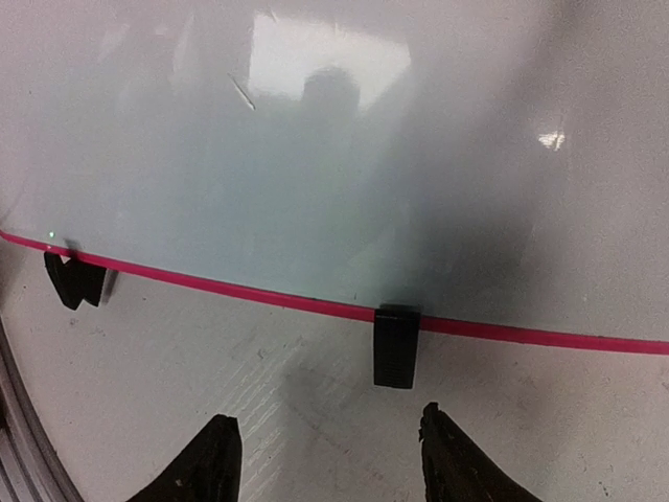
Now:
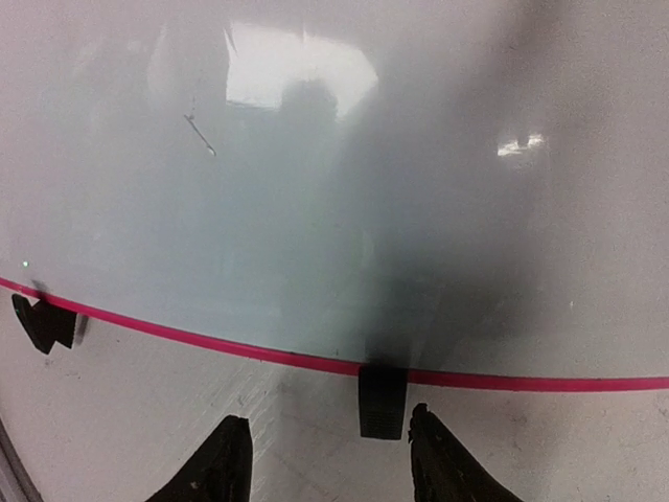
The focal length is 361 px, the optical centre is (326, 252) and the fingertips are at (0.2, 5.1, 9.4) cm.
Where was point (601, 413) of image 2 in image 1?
[605, 376]
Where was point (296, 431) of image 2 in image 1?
[313, 382]
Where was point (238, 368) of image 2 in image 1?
[260, 322]
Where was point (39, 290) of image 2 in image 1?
[70, 248]
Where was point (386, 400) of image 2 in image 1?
[399, 346]
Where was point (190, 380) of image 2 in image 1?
[213, 334]
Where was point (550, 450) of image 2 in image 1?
[556, 413]
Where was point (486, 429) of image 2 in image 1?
[494, 385]
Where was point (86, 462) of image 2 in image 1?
[104, 417]
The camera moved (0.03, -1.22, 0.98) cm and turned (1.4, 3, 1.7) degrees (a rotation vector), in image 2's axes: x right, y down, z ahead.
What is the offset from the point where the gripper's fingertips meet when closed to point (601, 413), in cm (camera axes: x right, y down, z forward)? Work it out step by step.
Same point in image 1: (605, 376)
Lens distortion: too large to triangulate
Estimated depth: about 10.1 cm
Right of the camera: about 10.6 cm
Down from the camera: about 6.2 cm
From the fingertips = (right, down, depth) - fingertips = (10.6, 6.2, 10.1) - (0.2, 5.1, 9.4) = (10.4, 1.1, 0.7) cm
Would closing now pinch that exact spot? no
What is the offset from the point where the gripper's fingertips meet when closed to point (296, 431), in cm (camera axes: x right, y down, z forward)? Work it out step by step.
Same point in image 1: (313, 382)
Lens distortion: too large to triangulate
Estimated depth: about 12.3 cm
Right of the camera: about -1.1 cm
Down from the camera: about 6.7 cm
From the fingertips = (right, down, depth) - fingertips = (-1.1, 6.7, 12.3) - (0.2, 5.1, 9.4) = (-1.3, 1.6, 2.9) cm
Would closing now pinch that exact spot? no
